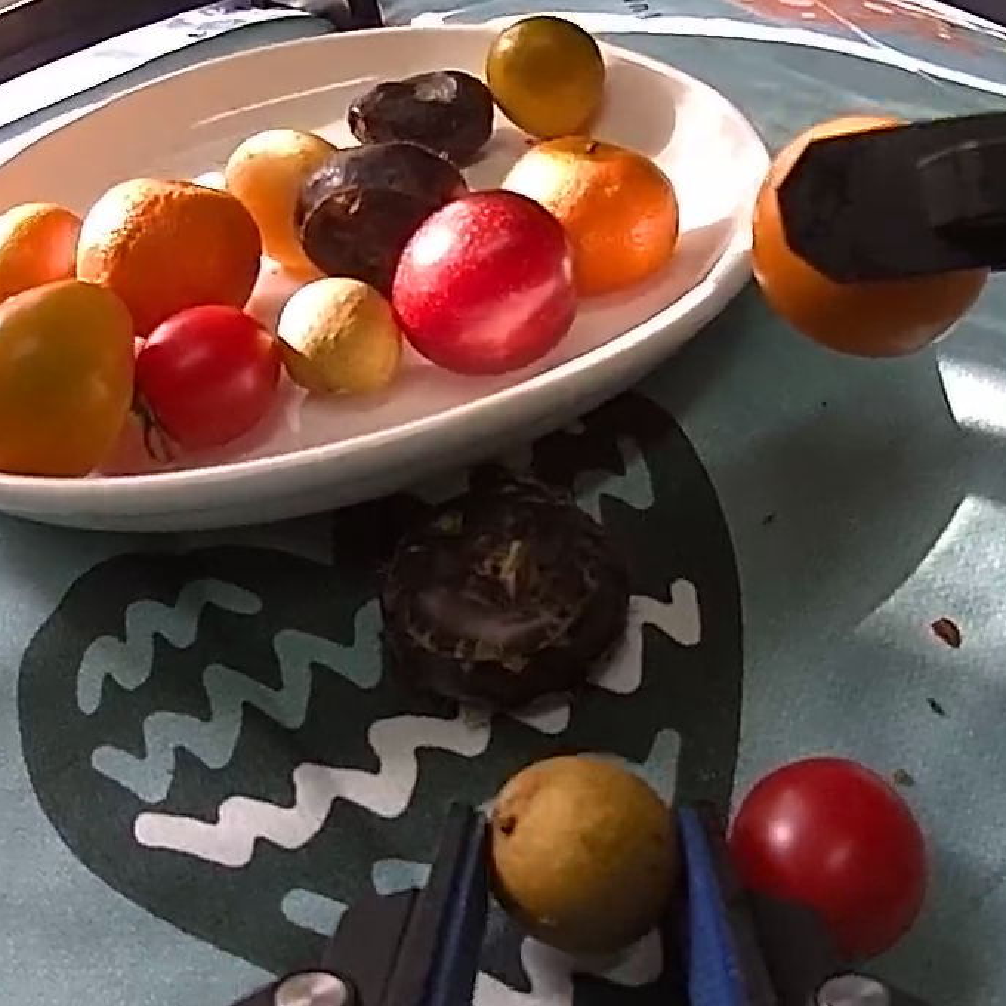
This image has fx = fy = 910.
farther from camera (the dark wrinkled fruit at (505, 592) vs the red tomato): dark wrinkled fruit
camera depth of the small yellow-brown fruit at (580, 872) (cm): 11.0
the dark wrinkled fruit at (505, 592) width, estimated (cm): 4.0
